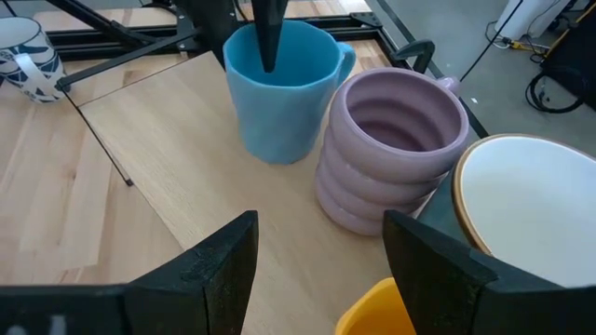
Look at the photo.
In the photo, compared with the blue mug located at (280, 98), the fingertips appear lower.
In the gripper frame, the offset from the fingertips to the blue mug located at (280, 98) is 2.1 cm left, 2.9 cm up and 12.0 cm forward.
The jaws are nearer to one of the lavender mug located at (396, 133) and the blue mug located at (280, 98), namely the blue mug.
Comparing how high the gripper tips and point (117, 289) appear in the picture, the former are higher.
